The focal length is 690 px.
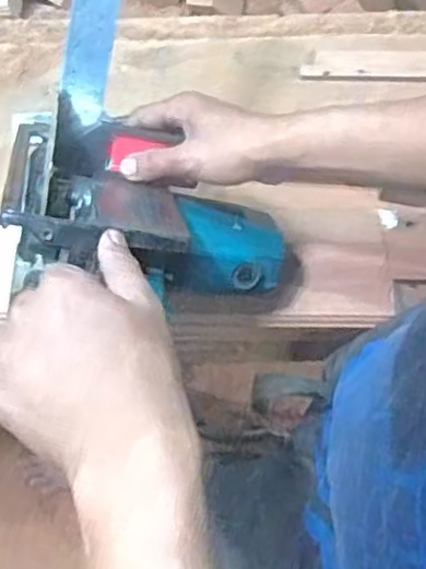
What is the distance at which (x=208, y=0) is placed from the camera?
951mm

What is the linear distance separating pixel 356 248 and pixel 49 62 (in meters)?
0.44

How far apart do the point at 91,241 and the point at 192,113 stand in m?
0.14

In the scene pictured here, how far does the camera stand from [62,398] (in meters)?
0.34

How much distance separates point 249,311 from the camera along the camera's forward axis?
2.085 feet

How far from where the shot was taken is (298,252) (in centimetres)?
64.7

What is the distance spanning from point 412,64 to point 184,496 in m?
0.64

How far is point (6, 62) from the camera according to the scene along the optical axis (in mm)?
804

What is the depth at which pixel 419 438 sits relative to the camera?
0.33m

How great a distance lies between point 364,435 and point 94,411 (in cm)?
14.1

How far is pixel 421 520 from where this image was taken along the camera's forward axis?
30.5cm

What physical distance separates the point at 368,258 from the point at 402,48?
311 mm

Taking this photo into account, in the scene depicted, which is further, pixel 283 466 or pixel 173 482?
pixel 283 466

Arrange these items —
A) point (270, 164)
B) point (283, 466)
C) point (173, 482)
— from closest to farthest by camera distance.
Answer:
point (173, 482), point (270, 164), point (283, 466)

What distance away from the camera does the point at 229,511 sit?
2.195ft

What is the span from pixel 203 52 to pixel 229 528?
0.51 metres

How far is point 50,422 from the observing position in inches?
13.18

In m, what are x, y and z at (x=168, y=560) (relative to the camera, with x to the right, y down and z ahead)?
(-0.018, 0.106, 0.297)

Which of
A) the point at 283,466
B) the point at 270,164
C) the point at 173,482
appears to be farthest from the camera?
the point at 283,466

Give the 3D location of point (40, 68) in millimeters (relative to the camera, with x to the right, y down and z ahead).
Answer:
(-211, -265, 809)

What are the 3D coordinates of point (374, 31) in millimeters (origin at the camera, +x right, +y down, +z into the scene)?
(196, -308, 814)

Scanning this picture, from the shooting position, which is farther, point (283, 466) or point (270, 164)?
point (283, 466)
